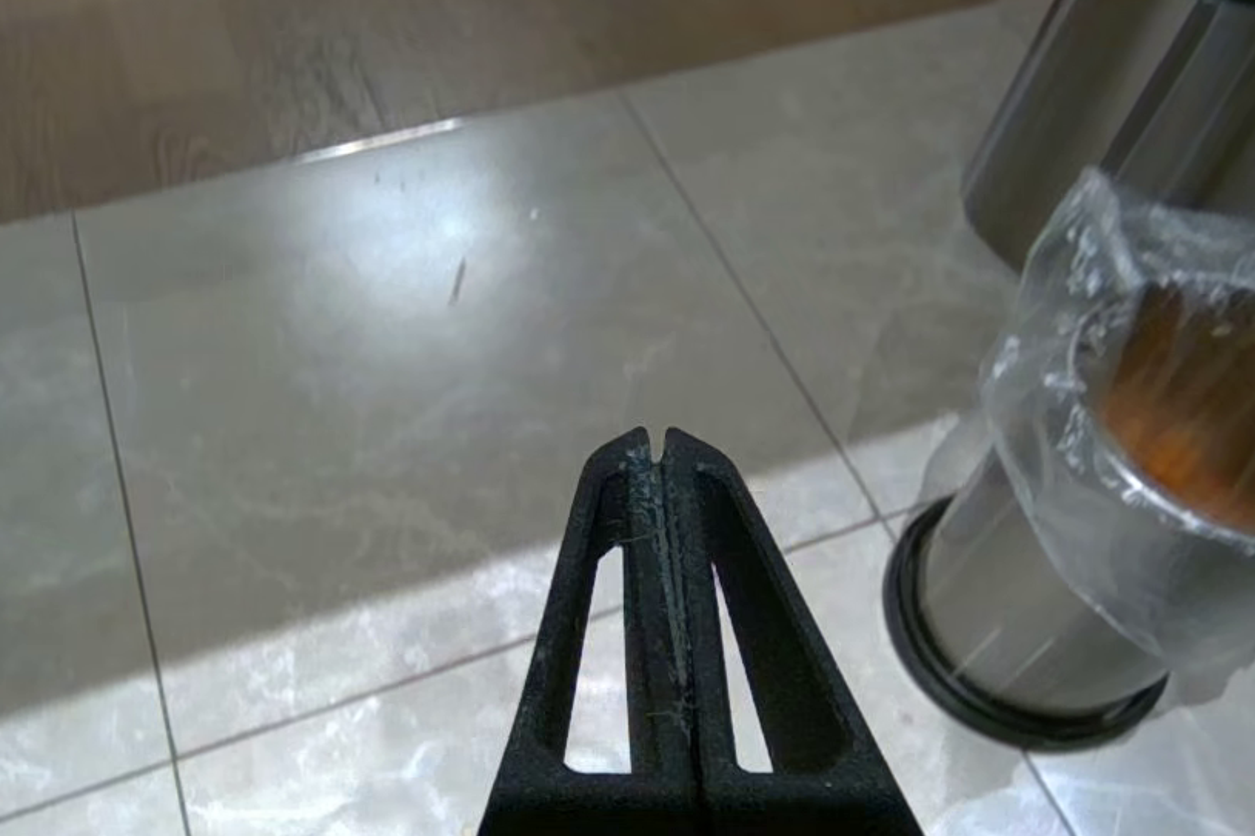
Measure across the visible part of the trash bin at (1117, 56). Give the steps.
Actual size: about 20.1 cm
Endpoints: (1050, 8), (1236, 142)
Apparent size = sqrt((1236 - 1050)^2 + (142 - 8)^2) = 229 px
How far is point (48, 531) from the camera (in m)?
0.85
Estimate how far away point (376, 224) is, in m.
1.05
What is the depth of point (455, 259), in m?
1.03
